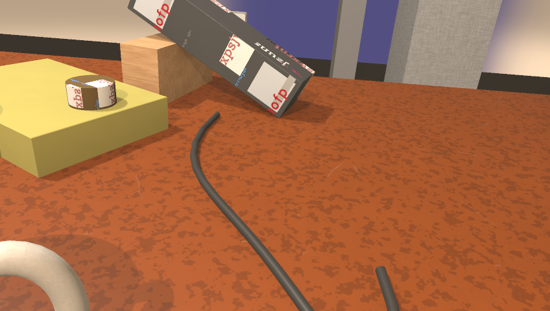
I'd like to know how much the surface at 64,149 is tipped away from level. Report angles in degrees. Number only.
90
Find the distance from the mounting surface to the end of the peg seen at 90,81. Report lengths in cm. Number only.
1.9
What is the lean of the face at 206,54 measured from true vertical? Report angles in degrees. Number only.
0
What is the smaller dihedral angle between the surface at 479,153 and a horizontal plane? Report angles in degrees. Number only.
0
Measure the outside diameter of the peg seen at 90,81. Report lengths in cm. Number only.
3.9
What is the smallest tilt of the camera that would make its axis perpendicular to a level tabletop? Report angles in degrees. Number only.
64
